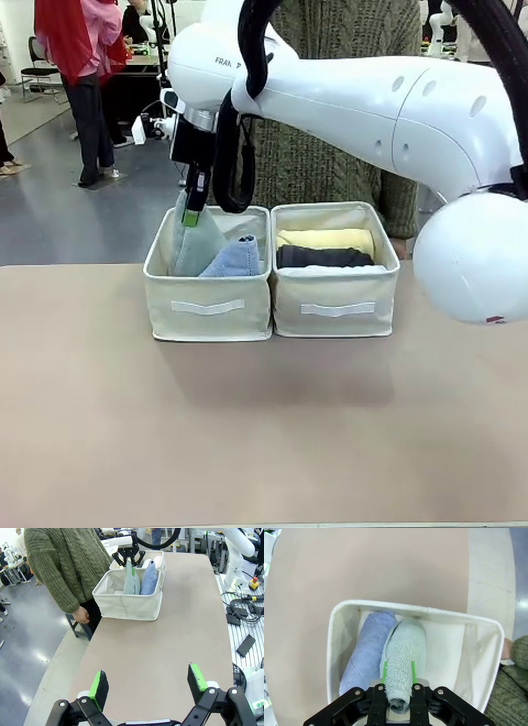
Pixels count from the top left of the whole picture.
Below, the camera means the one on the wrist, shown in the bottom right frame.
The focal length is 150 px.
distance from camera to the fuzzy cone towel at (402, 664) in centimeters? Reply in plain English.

Its depth is about 12.9 cm.

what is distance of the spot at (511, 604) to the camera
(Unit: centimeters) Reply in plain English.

I'd estimate 121.2 cm.

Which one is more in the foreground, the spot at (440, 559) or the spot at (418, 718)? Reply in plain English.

The spot at (418, 718) is closer to the camera.

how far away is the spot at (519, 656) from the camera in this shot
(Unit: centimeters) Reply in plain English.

It's roughly 31.3 cm from the lens.

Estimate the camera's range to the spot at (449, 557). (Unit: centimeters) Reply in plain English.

33.5 cm or so.

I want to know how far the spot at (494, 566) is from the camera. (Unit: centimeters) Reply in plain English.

117.2 cm, roughly.

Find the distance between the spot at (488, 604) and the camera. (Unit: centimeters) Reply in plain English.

Somewhere near 120.9 cm.

